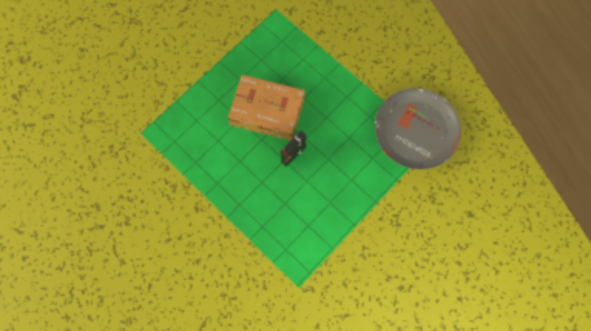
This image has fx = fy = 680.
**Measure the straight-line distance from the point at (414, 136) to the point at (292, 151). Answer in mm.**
222

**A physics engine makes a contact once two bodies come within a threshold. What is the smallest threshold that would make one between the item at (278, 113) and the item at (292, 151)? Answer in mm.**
13

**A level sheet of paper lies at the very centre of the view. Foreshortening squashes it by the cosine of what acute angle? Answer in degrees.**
16

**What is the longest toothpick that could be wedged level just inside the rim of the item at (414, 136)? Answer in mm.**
146

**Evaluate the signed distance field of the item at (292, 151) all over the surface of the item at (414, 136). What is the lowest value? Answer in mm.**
120

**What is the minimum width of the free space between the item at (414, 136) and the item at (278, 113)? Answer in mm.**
130

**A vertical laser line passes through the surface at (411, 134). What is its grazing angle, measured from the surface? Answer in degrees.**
90

